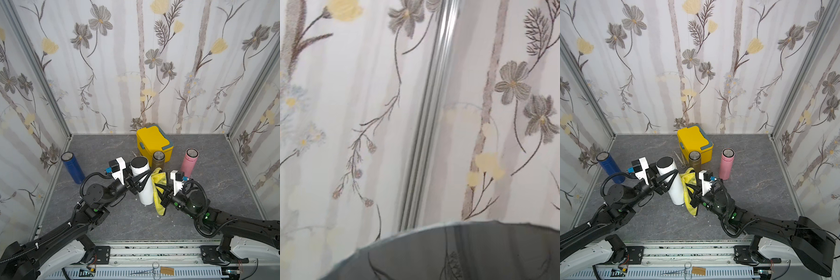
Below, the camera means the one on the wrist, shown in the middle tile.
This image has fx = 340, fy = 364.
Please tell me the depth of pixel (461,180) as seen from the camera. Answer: 0.885 m
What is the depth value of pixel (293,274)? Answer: 0.746 m
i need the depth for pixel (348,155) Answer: 0.800 m
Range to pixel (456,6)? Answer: 0.902 m
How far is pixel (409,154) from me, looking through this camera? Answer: 0.945 m
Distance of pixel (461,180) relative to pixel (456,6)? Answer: 0.428 m
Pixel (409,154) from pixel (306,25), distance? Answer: 0.398 m
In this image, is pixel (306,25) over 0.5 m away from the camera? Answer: yep
